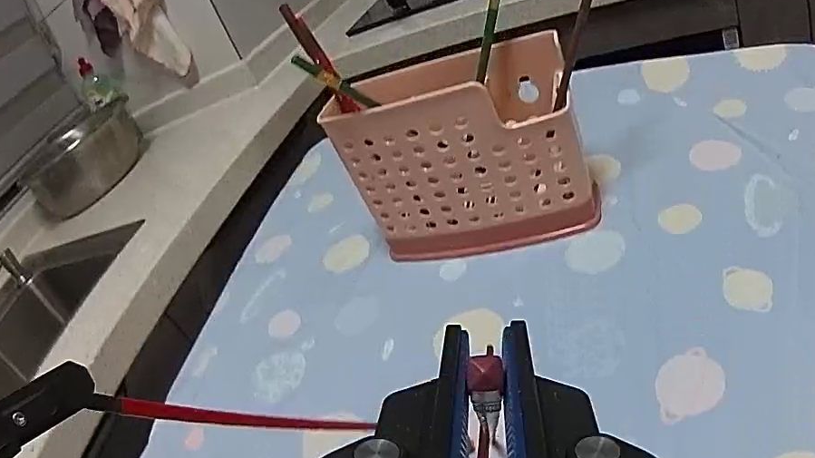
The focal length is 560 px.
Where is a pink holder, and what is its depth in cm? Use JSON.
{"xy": [460, 166], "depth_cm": 41.3}
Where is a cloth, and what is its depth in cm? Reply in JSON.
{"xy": [138, 6], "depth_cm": 81.0}
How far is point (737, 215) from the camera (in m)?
0.39
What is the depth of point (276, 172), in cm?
75.1
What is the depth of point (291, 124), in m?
0.80
